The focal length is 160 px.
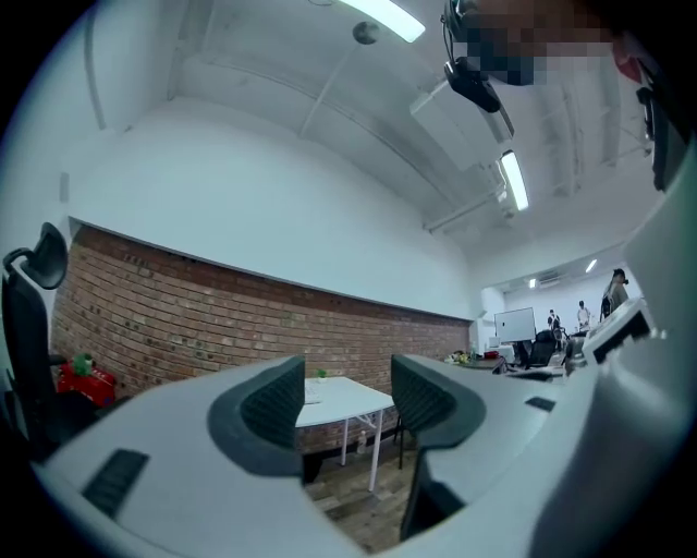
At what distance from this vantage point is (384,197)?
1.982 metres

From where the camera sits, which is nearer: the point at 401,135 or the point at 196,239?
the point at 196,239

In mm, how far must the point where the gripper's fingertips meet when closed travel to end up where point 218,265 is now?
1110

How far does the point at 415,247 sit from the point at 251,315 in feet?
6.414

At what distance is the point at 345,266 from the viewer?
4.416 ft

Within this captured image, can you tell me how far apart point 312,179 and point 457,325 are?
3054 millimetres

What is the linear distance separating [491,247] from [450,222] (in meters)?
1.607

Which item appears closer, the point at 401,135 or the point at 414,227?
the point at 401,135

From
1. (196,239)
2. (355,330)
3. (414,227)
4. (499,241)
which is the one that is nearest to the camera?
(196,239)

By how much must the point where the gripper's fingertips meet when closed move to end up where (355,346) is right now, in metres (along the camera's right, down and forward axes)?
(0.056, 0.543, 1.242)

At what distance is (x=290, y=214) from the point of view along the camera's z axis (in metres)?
1.188

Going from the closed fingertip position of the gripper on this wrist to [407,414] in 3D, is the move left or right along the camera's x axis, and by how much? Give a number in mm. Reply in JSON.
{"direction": "right", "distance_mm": 25}

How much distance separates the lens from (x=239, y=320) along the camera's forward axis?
93.8 centimetres

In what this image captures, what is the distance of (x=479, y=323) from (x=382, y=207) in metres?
2.951

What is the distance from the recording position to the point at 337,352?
1.245 m

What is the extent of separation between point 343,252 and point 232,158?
4.076 feet

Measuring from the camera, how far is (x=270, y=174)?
1.173 meters

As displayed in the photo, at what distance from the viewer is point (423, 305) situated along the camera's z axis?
1811mm

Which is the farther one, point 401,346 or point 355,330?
point 401,346

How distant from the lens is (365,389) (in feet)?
3.052

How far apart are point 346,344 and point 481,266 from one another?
10.992 ft

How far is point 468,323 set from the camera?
280.0cm

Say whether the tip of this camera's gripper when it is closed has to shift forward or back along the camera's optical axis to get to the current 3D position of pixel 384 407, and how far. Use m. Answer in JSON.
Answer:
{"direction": "forward", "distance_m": 0.571}

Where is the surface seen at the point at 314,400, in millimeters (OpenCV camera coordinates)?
(-161, 589, 667)

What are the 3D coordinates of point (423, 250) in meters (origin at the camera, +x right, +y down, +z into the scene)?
(1.035, -0.370, 2.145)

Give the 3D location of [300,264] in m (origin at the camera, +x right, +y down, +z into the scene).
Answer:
(-0.339, -0.089, 1.132)

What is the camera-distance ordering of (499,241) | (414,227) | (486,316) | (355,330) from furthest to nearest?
1. (486,316)
2. (499,241)
3. (414,227)
4. (355,330)
